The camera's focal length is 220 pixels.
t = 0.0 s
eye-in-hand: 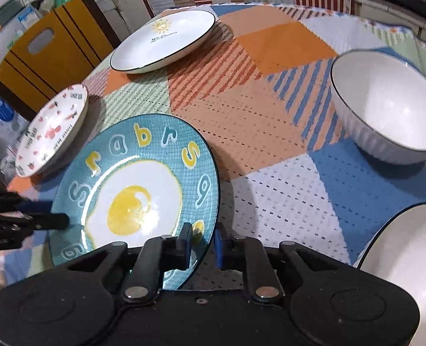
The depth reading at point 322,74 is 9 inches.
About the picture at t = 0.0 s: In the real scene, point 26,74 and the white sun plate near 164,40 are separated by 21 inches, point to point.
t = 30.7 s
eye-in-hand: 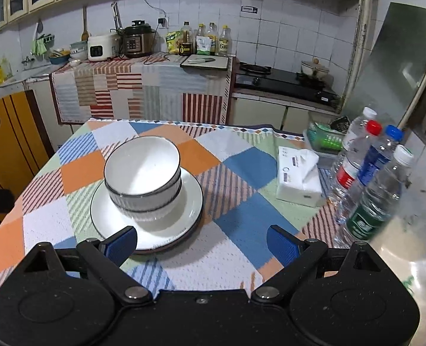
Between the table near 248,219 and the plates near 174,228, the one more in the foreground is the plates.
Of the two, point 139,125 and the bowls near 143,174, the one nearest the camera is the bowls near 143,174.
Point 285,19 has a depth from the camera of 54 inches.
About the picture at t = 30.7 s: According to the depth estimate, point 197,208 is 15 inches from the camera.
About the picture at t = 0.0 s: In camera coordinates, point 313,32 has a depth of 11 inches.
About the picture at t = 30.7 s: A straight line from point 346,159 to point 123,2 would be 75 inches long.
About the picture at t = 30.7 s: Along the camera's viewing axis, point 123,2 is 51 inches out.
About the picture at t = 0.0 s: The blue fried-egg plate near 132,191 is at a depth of 9 inches.
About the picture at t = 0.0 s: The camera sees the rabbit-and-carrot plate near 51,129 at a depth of 14 inches.
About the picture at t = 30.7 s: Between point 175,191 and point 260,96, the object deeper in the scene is point 260,96.
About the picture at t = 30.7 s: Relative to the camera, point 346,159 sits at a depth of 17 inches.
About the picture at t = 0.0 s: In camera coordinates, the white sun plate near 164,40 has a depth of 15 inches.
